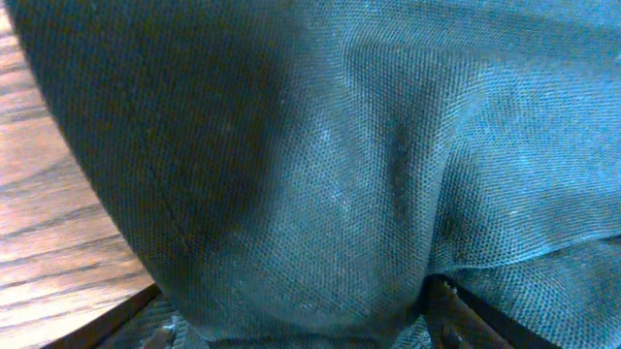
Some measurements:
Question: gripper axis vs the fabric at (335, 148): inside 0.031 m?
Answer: no

